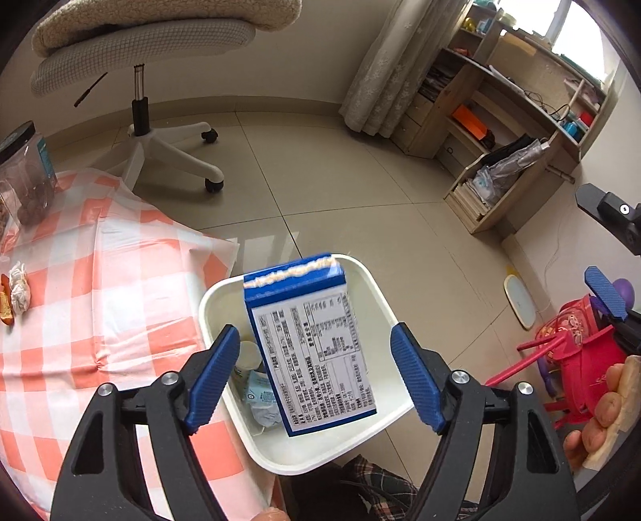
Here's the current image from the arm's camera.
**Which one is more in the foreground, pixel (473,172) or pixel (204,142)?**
Pixel (204,142)

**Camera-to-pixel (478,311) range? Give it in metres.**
0.755m

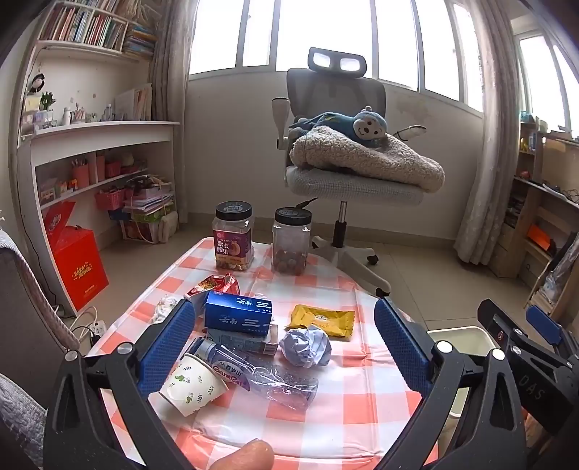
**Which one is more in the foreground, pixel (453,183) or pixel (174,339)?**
Pixel (174,339)

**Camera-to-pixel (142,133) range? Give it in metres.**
0.920m

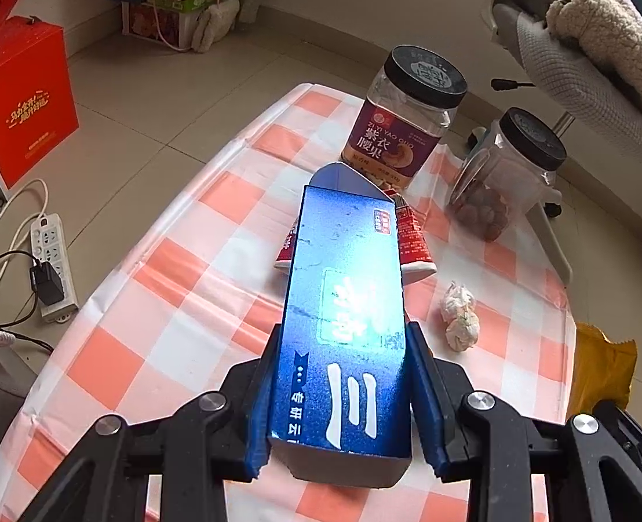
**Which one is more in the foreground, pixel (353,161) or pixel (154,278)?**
Pixel (154,278)

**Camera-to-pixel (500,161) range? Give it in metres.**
0.359m

